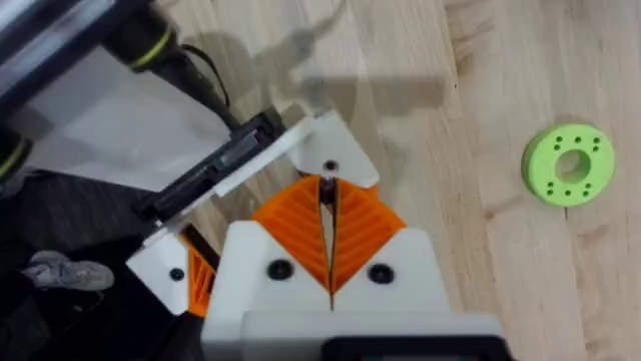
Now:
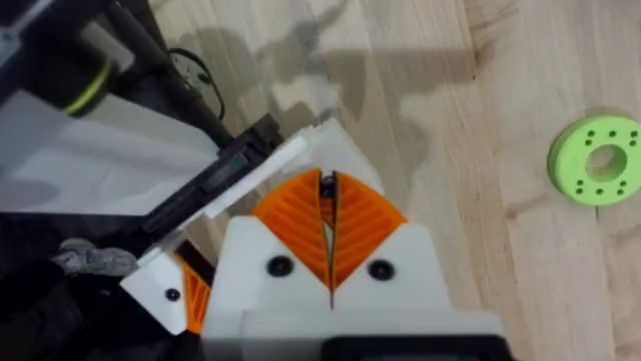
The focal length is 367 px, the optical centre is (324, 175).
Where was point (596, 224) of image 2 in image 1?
[565, 224]
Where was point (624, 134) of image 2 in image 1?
[588, 140]
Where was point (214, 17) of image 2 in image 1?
[216, 22]
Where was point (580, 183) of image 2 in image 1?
[550, 184]
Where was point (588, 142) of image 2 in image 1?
[556, 147]
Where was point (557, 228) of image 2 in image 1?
[531, 228]
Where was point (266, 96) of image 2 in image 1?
[263, 98]
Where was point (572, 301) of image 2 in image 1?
[545, 298]
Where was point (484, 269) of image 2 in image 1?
[464, 267]
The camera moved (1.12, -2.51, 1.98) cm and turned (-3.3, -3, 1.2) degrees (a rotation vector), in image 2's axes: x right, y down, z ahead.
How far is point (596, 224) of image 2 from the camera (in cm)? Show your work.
In image 1: (565, 224)
Lens distortion: small
Corrected for the turn = (565, 224) rotated by (3.3, 3, -1.2) degrees = (593, 199)
Shift in y = 199 − 224 = -25 px
Pixels from centre = 199 − 175 = 24 px
Depth = (focal length × move down − pixels from centre × move ahead) / shift = (367 × (-2.51) − 24 × 1.98) / (-25) = (-921.17 − 47.52) / (-25) = -968.69 / (-25) = 38.7 cm
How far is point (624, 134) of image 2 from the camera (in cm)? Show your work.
In image 1: (588, 140)
Lens distortion: small
Corrected for the turn = (588, 140) rotated by (3.3, 3, -1.2) degrees = (620, 111)
Shift in y = 111 − 134 = -23 px
Pixels from centre = 111 − 175 = -64 px
Depth = (focal length × move down − pixels from centre × move ahead) / shift = (367 × (-2.51) − (-64) × 1.98) / (-23) = (-921.17 − (-126.72)) / (-23) = -794.45 / (-23) = 34.5 cm
